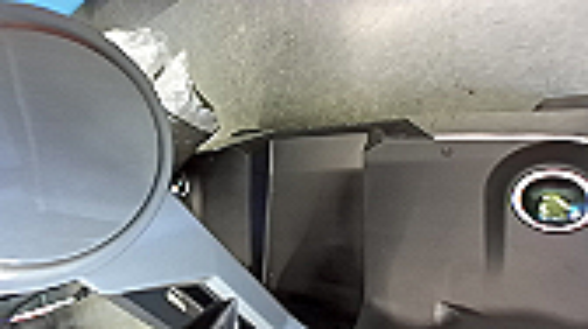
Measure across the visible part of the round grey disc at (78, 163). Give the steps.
Actual size ≈ 12.1 cm
Endpoints: (78, 43), (78, 253)
Apparent size = 253 - 43 = 210 px
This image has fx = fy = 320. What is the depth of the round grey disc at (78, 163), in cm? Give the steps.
Distance from the camera = focal length * actual size / apparent size = 320 * 12.1 / 210 = 18.4 cm
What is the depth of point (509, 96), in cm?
50.0
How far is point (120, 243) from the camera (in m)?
0.201
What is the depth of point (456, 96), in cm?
54.4
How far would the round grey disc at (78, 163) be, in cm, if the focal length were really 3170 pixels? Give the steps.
Distance from the camera = focal length * actual size / apparent size = 3170 * 12.1 / 210 = 182.7 cm
